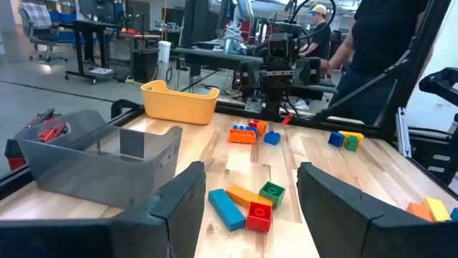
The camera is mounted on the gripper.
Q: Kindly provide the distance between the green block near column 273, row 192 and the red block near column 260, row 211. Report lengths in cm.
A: About 5.2cm.
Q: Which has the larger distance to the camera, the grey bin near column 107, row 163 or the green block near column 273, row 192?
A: The green block.
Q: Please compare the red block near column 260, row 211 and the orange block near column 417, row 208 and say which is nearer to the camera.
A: The red block.
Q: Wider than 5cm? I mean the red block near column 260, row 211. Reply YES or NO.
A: NO.
